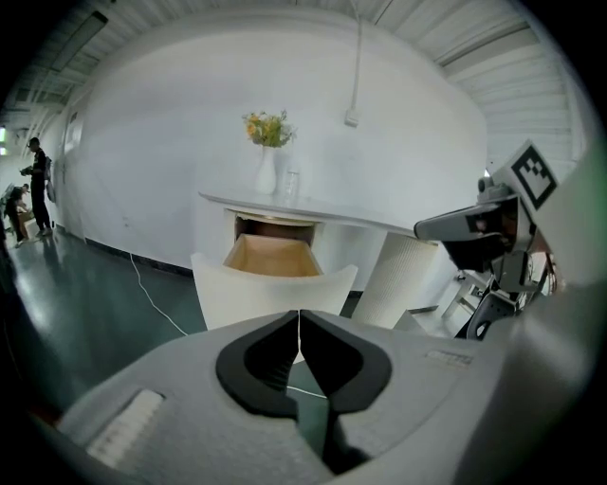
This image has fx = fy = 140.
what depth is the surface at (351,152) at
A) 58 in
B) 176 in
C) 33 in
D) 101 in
C) 33 in
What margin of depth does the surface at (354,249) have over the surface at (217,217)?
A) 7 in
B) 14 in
A) 7 in
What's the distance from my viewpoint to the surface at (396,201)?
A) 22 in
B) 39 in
B) 39 in
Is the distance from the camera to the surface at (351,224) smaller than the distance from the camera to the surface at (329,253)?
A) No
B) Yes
B) Yes
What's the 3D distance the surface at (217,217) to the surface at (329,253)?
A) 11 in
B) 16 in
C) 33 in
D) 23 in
C) 33 in
